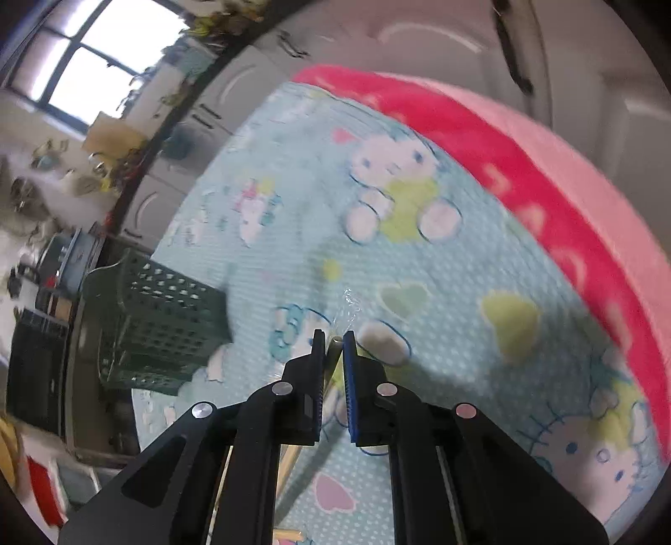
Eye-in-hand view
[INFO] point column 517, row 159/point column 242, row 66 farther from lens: point column 242, row 66
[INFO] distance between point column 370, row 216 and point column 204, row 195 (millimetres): 391
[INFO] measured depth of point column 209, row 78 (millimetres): 815
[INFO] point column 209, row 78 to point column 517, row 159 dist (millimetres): 1276
